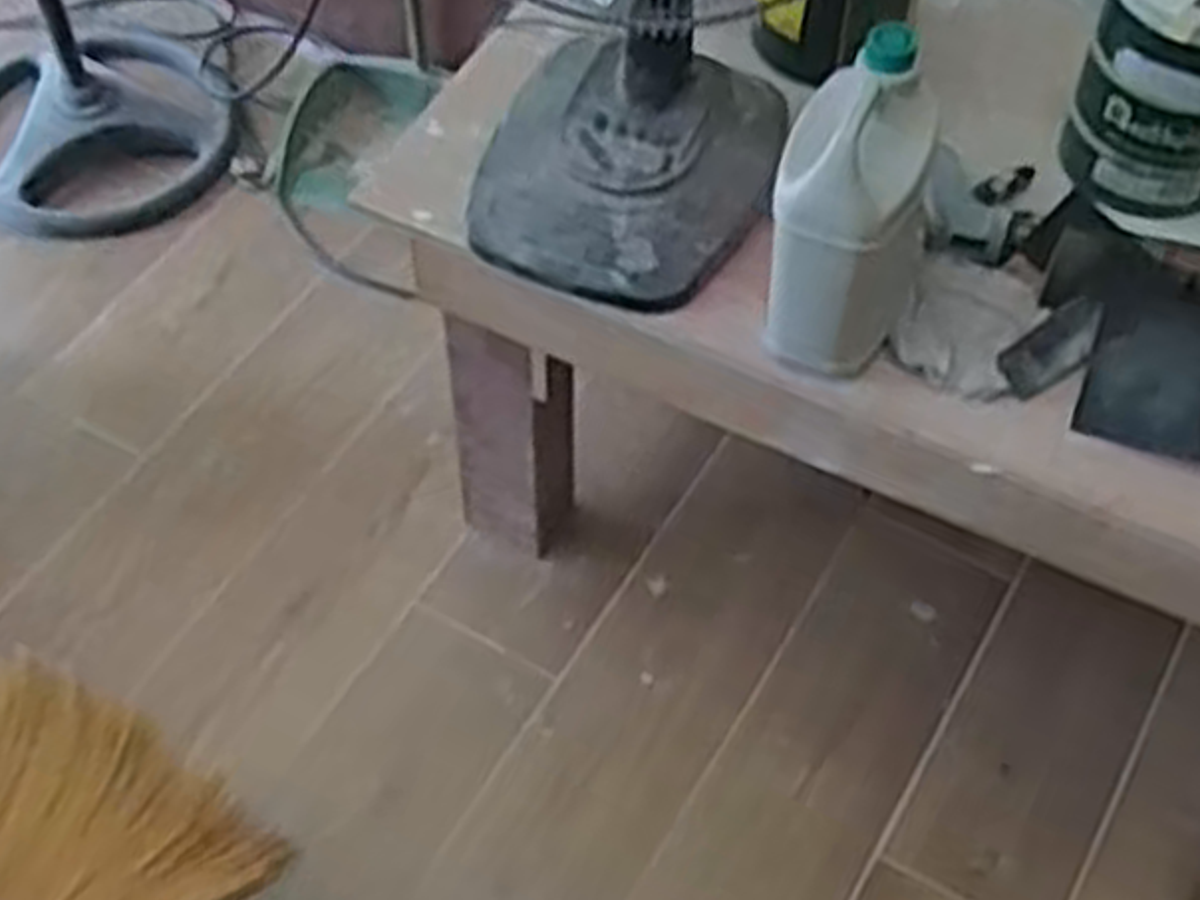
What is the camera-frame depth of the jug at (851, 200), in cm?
120.0
